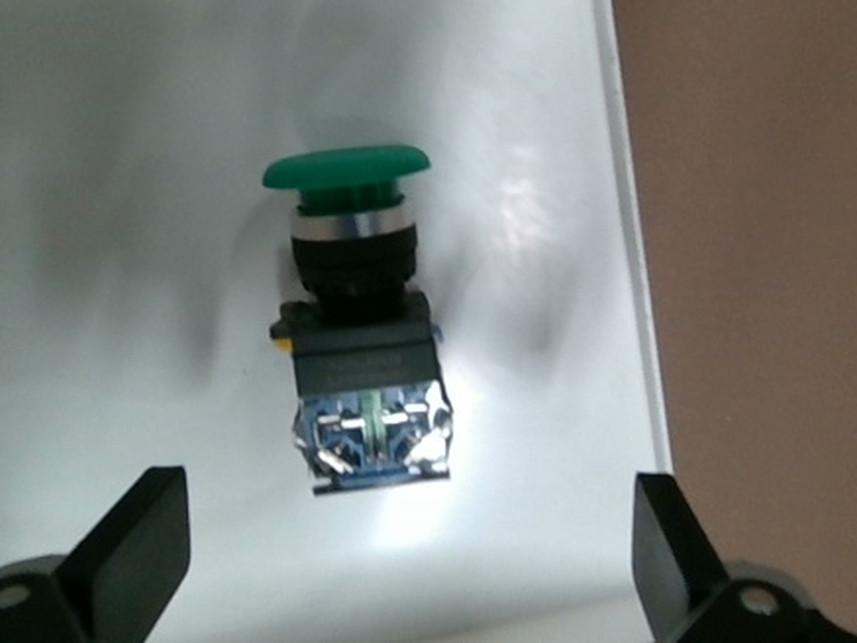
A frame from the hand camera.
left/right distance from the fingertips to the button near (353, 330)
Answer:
left: 1.6 centimeters
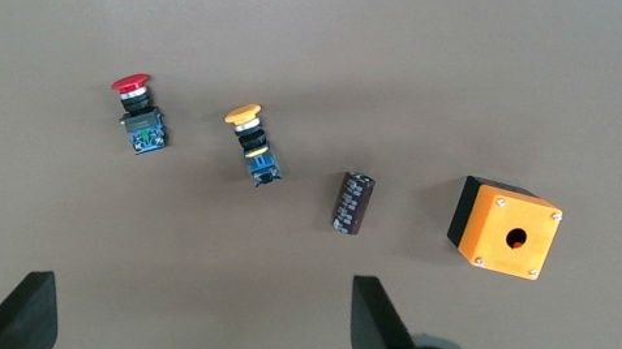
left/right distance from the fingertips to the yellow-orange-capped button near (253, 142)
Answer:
right: 2.6 centimeters
